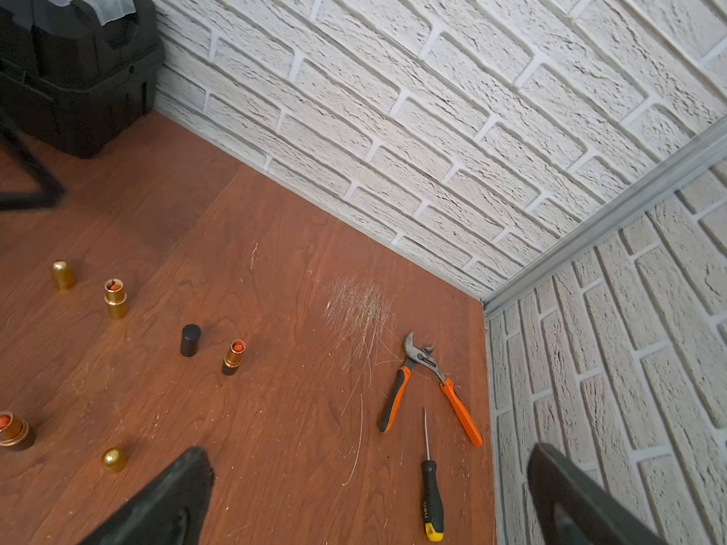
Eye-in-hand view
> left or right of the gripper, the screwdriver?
Right.
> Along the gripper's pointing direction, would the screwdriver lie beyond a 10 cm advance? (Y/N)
Y.
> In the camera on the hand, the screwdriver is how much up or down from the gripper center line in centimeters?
37.5 cm down.
